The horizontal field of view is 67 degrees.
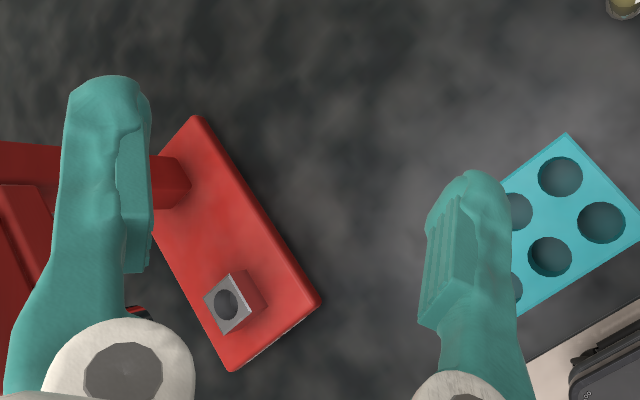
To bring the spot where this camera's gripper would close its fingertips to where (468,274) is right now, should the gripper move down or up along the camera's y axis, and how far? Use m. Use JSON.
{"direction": "down", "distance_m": 0.025}

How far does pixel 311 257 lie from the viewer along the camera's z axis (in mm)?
425

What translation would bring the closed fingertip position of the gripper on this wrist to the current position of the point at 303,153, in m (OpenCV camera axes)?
(-0.010, -0.031, 0.305)

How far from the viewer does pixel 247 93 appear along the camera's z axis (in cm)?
45.7

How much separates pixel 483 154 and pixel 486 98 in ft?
0.134

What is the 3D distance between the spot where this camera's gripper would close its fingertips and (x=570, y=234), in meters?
0.242

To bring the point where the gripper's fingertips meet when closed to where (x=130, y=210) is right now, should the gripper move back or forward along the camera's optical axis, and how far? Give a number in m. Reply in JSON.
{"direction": "back", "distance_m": 0.040}

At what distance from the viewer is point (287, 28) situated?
435 mm

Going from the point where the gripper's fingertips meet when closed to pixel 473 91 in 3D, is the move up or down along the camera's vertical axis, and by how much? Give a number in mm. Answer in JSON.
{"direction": "up", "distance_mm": 70}

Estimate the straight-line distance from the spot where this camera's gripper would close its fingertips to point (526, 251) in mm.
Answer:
239

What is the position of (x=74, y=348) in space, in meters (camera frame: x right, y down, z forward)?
(-0.031, 0.019, 0.062)

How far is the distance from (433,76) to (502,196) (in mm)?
275

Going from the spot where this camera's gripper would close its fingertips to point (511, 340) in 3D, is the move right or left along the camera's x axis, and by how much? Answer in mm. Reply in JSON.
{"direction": "right", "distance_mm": 40}

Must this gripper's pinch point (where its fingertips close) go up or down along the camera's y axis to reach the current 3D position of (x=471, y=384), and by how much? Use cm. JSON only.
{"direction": "down", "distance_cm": 3.9}

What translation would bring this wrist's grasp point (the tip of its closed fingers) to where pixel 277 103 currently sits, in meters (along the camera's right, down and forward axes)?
(-0.034, -0.078, 0.318)

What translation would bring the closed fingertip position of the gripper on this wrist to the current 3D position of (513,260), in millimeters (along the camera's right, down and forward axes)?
(131, 50, 195)

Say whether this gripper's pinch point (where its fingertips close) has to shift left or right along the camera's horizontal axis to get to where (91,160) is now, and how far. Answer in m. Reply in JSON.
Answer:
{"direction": "left", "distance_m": 0.038}

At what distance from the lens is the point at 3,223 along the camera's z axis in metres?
0.299

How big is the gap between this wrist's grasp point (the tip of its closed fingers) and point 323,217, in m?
0.297

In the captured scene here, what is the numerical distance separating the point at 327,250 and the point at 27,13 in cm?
51.9
